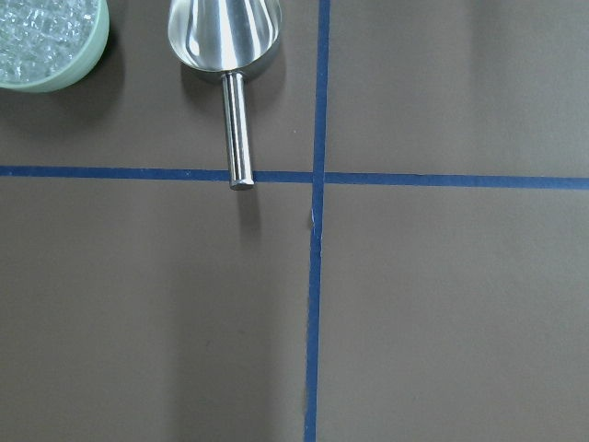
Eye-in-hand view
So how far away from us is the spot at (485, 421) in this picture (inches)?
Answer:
14.0 inches
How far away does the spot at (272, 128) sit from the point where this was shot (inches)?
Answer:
15.2 inches
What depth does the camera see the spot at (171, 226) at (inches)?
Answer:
15.2 inches
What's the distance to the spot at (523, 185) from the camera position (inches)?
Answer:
14.6 inches
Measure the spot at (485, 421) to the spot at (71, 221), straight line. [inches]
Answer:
15.9 inches
